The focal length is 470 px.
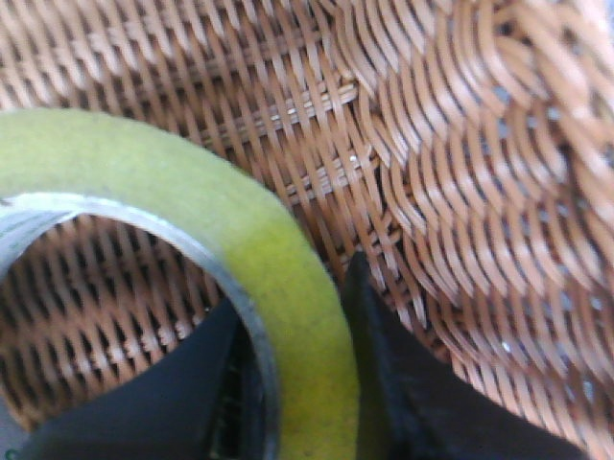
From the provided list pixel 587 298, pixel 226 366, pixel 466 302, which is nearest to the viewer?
pixel 226 366

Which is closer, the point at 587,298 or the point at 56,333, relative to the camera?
the point at 587,298

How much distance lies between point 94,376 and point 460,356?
0.11m

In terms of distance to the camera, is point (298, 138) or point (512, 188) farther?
point (298, 138)

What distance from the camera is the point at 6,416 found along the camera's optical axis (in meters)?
0.14

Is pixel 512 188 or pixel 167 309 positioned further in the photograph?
pixel 167 309

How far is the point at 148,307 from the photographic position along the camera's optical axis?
14.4 cm

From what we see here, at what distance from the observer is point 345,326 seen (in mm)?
99

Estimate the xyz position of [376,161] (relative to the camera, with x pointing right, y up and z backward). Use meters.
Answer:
(0.020, 0.014, -0.140)

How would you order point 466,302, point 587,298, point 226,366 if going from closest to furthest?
point 226,366 < point 587,298 < point 466,302

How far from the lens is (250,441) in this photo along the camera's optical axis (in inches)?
3.69

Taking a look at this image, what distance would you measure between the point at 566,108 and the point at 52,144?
0.314 ft

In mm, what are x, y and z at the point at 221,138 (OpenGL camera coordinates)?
(-26, 21, -143)

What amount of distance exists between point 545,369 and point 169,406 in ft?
0.31

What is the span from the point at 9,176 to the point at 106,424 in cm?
5.3

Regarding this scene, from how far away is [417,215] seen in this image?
5.27 inches

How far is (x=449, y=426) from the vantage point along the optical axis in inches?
2.53

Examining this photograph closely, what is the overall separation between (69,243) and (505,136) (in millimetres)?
124

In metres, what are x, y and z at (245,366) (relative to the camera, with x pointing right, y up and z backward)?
(-0.012, -0.031, -0.093)

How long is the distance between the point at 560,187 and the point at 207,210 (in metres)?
0.07

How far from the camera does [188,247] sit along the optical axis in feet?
0.29

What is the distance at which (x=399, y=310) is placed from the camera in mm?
142

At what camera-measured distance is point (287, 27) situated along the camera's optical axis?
141 mm
